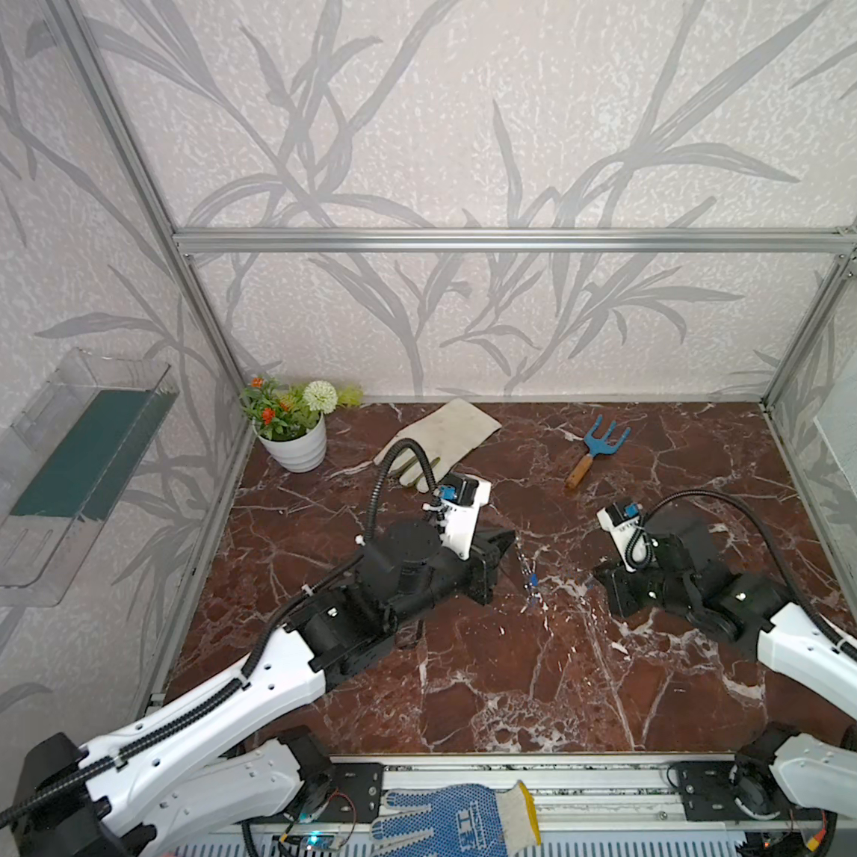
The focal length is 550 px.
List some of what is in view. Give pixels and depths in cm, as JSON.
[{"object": "white flower pot", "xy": [305, 452], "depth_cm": 105.9}, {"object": "aluminium front rail", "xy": [607, 828], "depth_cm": 73.1}, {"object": "artificial green plant with flowers", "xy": [273, 417], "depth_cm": 99.5}, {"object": "blue dotted work glove", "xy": [480, 828], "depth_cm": 72.1}]
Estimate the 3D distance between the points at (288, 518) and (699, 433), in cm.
86.9
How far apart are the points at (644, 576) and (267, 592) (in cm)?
63.7
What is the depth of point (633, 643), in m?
0.89
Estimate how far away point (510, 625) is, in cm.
91.2
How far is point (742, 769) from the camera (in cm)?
66.9
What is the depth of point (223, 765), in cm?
57.2
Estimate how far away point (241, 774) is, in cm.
57.7
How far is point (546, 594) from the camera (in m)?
0.94
